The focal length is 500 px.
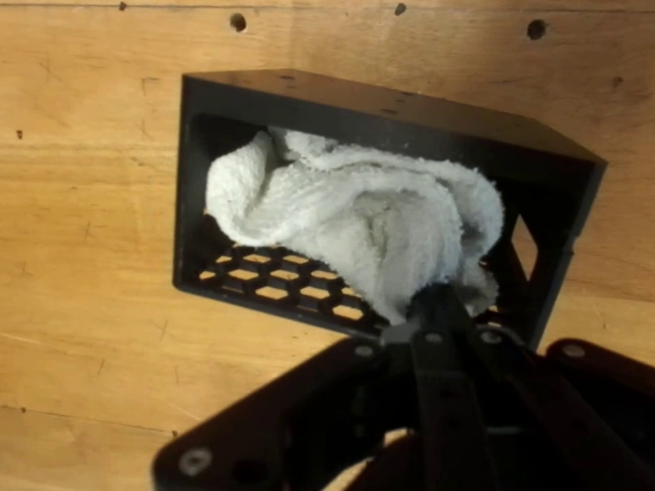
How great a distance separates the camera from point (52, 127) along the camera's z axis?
330 millimetres

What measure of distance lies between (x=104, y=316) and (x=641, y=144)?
36.5 cm

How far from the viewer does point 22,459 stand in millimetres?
447

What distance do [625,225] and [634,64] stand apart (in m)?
0.085

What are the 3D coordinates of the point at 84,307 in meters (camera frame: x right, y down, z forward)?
(-0.179, 0.046, 0.375)

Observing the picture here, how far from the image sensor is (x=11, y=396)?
42.3 cm

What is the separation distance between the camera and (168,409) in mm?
392

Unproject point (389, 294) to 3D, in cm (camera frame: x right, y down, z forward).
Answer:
(2.0, 1.6, 16.2)

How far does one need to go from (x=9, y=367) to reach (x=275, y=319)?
0.776 ft

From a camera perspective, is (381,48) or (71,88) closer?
(381,48)

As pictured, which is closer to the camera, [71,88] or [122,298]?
[71,88]

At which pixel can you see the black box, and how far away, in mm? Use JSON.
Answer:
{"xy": [381, 127], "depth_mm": 154}

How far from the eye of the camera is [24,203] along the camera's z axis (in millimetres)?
354

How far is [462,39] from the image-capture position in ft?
0.856

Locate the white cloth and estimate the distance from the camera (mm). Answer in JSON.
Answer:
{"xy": [340, 198], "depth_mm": 177}

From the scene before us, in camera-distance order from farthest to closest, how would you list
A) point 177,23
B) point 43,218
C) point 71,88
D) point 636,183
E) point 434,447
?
point 43,218 → point 71,88 → point 177,23 → point 636,183 → point 434,447

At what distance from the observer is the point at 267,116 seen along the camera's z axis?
160 mm

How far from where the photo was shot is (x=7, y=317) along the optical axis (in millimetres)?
394

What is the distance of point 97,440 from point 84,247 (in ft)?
0.569
